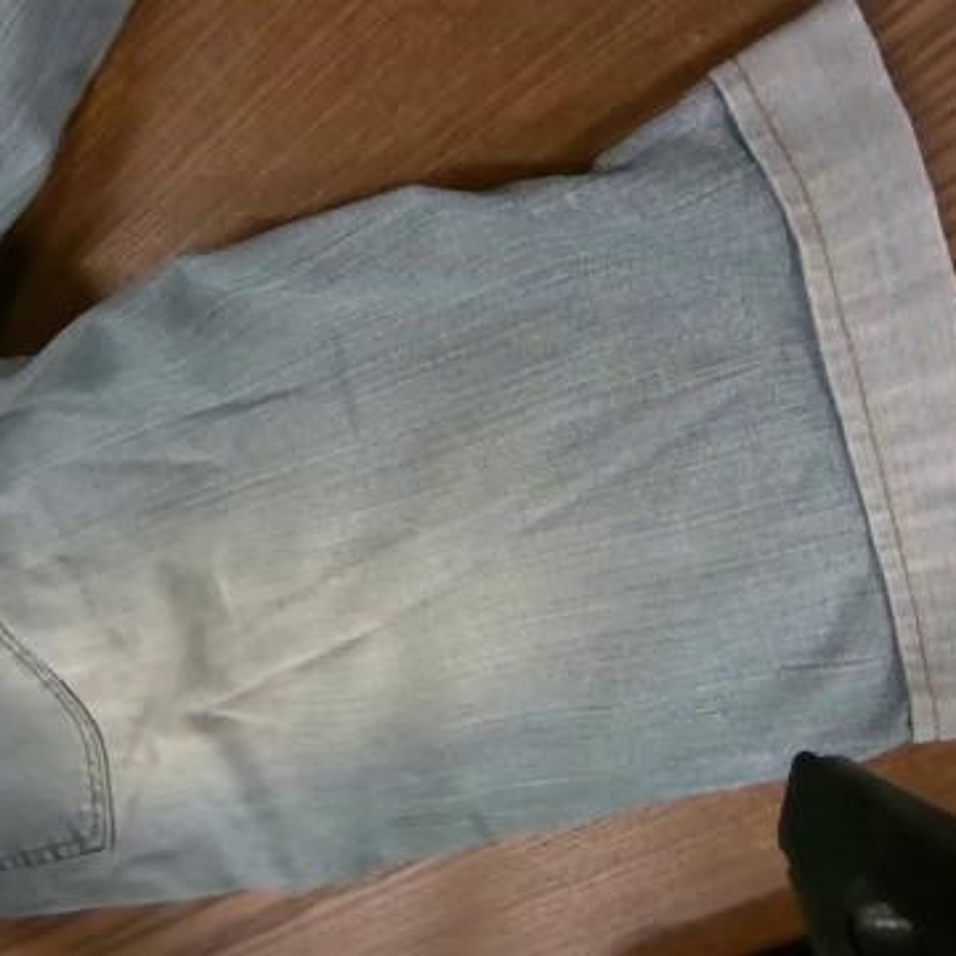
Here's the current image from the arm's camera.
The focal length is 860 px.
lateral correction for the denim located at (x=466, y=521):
right
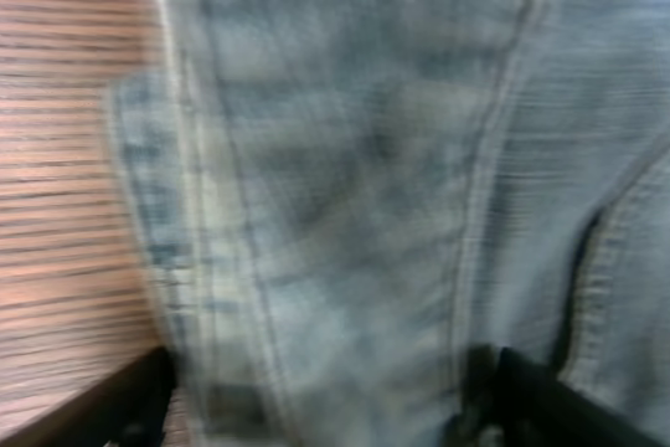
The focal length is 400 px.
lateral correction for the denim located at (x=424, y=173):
right
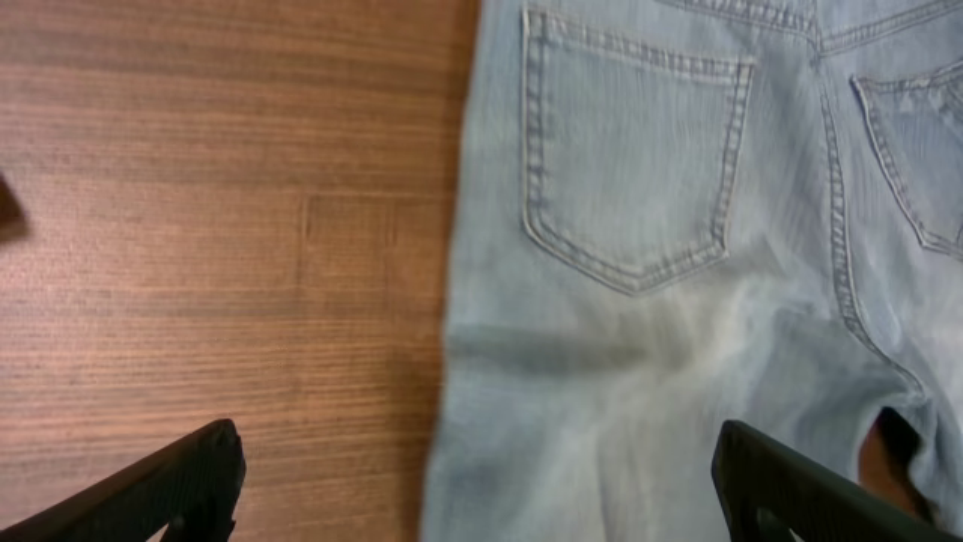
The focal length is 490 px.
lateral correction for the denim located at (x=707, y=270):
right
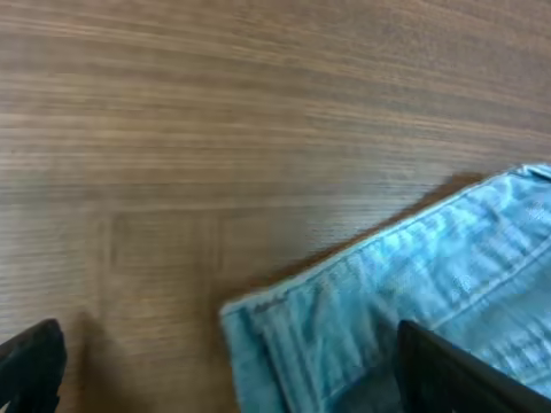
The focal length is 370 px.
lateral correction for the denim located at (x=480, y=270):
right
